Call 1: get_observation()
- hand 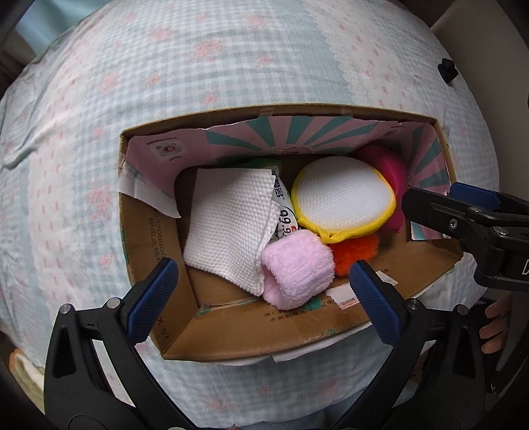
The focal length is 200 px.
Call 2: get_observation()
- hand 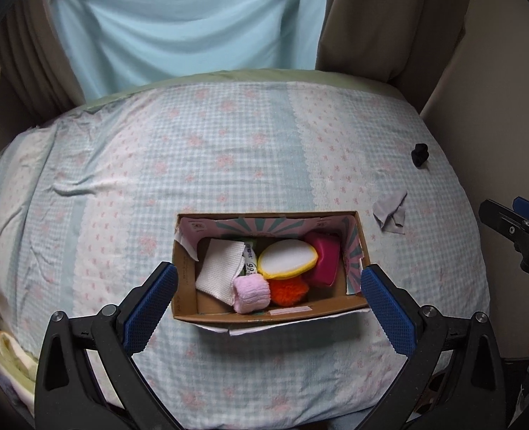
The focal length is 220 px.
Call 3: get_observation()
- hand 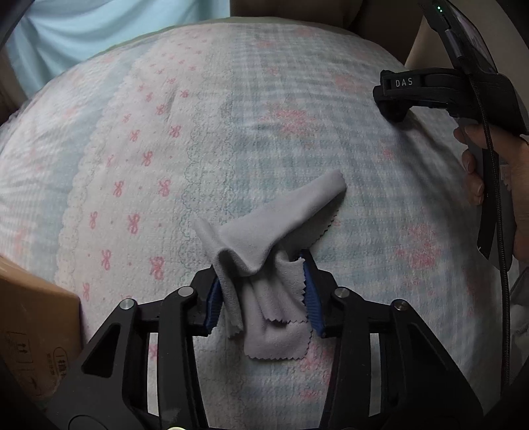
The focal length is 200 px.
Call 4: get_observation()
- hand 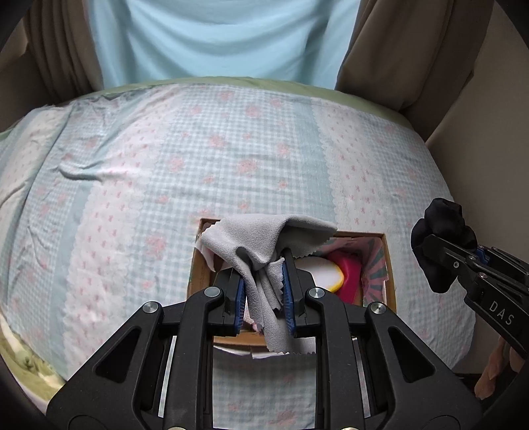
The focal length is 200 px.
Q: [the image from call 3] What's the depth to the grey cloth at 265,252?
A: It's 10.3 centimetres away.
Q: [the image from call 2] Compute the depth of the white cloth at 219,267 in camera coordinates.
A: I'd estimate 38.1 centimetres.
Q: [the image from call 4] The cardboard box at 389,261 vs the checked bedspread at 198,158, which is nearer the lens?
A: the cardboard box
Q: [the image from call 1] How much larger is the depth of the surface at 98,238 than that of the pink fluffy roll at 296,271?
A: The gap is 6.1 centimetres.
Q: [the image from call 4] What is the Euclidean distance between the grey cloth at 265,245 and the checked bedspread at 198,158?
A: ~39.9 centimetres
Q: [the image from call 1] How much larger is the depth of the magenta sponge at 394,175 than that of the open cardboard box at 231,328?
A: The magenta sponge at 394,175 is 4.3 centimetres farther back.
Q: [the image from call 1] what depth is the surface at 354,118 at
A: 15.0 centimetres or so.
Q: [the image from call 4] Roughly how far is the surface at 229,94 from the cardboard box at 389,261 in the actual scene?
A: That's roughly 63.0 centimetres.
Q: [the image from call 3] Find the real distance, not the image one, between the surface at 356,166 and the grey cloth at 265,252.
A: Looks like 10.6 centimetres.
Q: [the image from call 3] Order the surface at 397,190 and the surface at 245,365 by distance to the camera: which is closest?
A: The surface at 245,365 is the nearer one.
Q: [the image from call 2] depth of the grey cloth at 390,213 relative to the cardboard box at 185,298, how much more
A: It's 11.6 centimetres deeper.
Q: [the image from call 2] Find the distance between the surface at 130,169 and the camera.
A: 49.6 centimetres, roughly.
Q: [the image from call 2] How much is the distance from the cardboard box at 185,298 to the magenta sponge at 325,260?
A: roughly 24.9 centimetres
